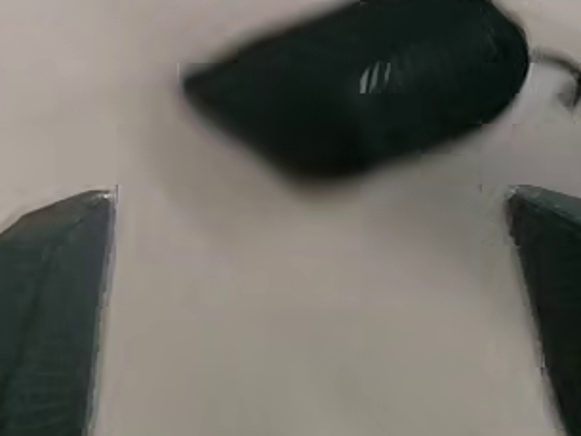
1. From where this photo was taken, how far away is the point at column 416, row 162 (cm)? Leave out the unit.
27.4
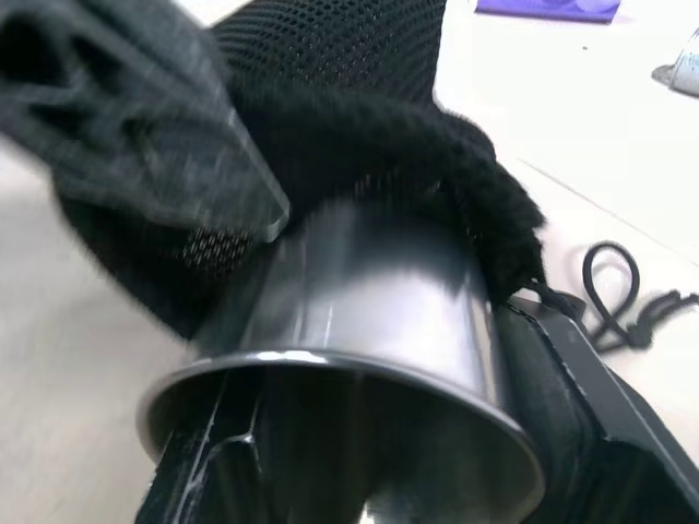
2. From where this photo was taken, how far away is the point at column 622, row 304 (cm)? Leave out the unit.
13.4
